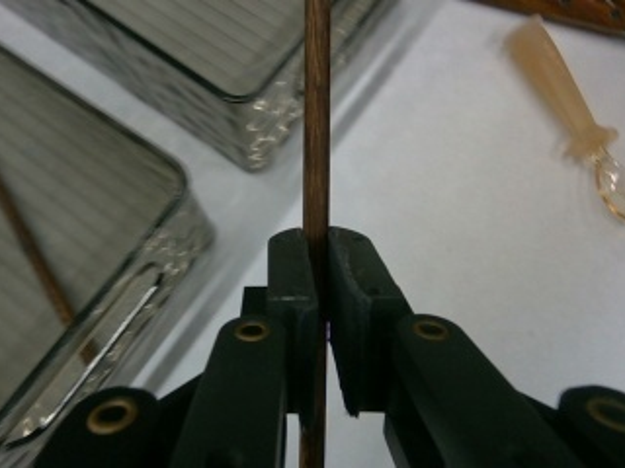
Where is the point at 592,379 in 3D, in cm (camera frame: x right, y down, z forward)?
(13.5, 7.0, 21.4)

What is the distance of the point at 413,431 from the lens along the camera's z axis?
65 millimetres

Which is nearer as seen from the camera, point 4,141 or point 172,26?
point 4,141

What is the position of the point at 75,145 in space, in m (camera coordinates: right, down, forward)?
(-0.131, -0.049, 0.224)

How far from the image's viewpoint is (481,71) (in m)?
0.250

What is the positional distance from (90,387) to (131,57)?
0.484 feet

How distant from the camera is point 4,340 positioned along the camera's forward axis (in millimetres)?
200

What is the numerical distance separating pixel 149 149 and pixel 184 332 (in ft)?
0.324

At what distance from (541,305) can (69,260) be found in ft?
0.794

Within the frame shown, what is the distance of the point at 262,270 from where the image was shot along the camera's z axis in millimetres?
217

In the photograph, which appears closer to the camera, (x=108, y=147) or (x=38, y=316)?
(x=38, y=316)

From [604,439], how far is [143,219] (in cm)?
20.9

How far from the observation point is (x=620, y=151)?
0.795 feet

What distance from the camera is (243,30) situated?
247 mm

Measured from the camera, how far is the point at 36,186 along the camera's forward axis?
21.8 cm

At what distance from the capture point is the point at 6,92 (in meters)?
0.229

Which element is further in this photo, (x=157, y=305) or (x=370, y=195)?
(x=370, y=195)
